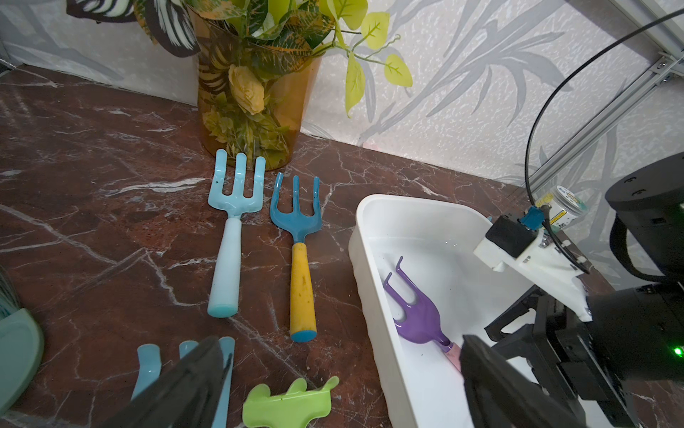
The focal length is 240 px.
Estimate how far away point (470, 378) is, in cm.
8.8
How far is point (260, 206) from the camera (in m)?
0.318
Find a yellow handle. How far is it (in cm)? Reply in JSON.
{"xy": [302, 317], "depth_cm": 23.2}
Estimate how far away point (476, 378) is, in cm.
8.3
